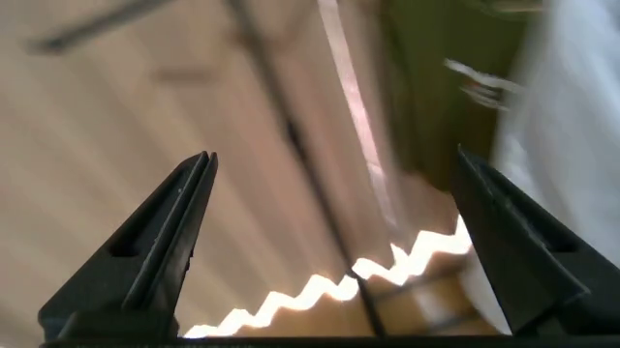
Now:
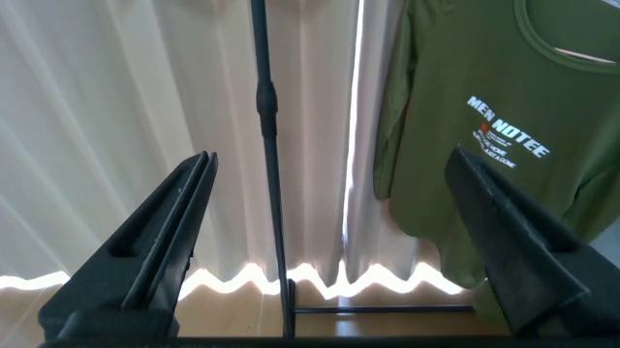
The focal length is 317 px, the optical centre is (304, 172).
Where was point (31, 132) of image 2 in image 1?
[104, 234]
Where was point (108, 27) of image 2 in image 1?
[143, 127]
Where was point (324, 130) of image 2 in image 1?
[338, 142]
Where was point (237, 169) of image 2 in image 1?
[277, 202]
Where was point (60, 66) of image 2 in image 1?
[115, 171]
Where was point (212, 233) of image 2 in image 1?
[274, 265]
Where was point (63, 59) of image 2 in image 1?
[116, 165]
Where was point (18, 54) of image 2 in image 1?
[81, 175]
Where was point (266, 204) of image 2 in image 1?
[312, 222]
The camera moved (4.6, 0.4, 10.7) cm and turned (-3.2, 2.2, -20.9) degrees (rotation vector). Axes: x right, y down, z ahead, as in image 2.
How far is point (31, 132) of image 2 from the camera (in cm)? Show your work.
Same point in image 1: (104, 234)
Lens distortion: small
Corrected for the turn = (104, 234) rotated by (3.2, -2.2, 20.9) degrees = (81, 138)
Parallax in x = 81 − 31 = 50 px
Pixels from centre = 81 − 304 = -223 px
Depth = (focal length × move right − pixels from centre × move ahead) / parallax = (317 × 4.6 − (-223) × 10.7) / 50 = (1458.2 − (-2386.1)) / 50 = 3844.3 / 50 = 76.9 cm
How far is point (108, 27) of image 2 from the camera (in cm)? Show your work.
Same point in image 1: (143, 127)
Lens distortion: small
Corrected for the turn = (143, 127) rotated by (3.2, -2.2, 20.9) degrees = (156, 49)
Parallax in x = 156 − 108 = 48 px
Pixels from centre = 156 − 304 = -148 px
Depth = (focal length × move right − pixels from centre × move ahead) / parallax = (317 × 4.6 − (-148) × 10.7) / 48 = (1458.2 − (-1583.6)) / 48 = 3041.8 / 48 = 63.4 cm
